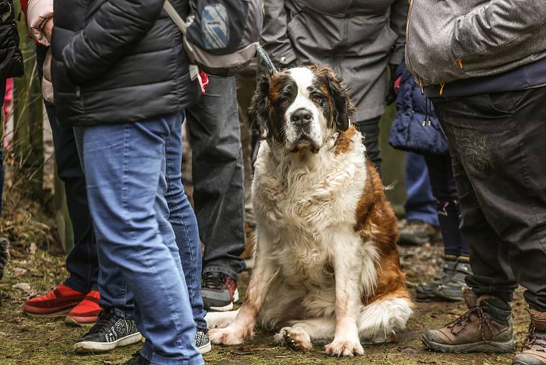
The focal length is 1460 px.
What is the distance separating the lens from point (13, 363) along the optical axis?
683 cm

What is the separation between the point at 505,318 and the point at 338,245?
994 millimetres

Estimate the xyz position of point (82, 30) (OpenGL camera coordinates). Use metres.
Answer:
(-0.68, 0.54, -5.23)

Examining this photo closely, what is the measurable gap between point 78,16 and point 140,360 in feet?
4.73

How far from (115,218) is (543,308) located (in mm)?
2378

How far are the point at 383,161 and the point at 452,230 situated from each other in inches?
256

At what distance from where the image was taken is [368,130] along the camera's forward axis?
954cm

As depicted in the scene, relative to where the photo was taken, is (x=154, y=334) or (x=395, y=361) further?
(x=395, y=361)

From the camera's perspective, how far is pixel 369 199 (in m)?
8.14

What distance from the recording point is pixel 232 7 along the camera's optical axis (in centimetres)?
511

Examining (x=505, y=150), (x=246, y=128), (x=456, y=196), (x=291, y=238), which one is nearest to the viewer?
(x=505, y=150)

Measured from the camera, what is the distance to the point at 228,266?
933 centimetres

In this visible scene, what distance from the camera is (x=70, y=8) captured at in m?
5.30

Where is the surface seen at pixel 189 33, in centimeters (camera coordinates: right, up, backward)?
(-30, 53, -518)

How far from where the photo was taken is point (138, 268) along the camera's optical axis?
5320 millimetres

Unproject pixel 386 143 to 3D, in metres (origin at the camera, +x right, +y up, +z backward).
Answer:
(1.27, 0.44, -16.31)

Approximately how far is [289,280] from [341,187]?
30.7 inches

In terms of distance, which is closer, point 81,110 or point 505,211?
point 81,110

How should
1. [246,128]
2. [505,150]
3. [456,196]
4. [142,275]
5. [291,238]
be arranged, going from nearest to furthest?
[142,275], [505,150], [291,238], [456,196], [246,128]

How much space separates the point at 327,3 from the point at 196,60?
12.2 feet

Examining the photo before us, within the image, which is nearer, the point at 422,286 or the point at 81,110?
the point at 81,110

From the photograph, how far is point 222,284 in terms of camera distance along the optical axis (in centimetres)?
920

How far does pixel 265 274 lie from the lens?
830 centimetres
